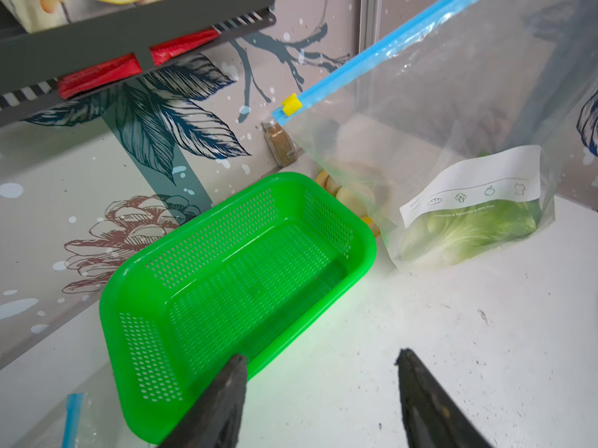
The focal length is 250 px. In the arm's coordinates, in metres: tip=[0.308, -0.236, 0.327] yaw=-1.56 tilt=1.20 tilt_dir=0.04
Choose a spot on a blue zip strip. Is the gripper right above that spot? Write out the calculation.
Blue zip strip: pixel (74, 400)
Spot straight below the gripper: (333, 432)
Offset right in the picture ≈ -0.280 m
Offset up in the picture ≈ 0.019 m
Picture right, in the arm's axes = (cos(yaw), sin(yaw)) = (cos(-1.56), sin(-1.56)) = (0.011, -1.000)
Picture up, in the arm's axes = (-sin(yaw), cos(yaw)) = (1.000, 0.011)
Move = offset right × picture right + offset up × picture up = -0.280 × (0.011, -1.000) + 0.019 × (1.000, 0.011) = (0.016, 0.280) m
Target = tip + move = (0.308, -0.236) + (0.016, 0.280) = (0.324, 0.044) m
Distance to move = √(0.016² + 0.280²) = 0.280 m
Lined up (within 0.02 m)? 0.280 ≥ 0.02, so no
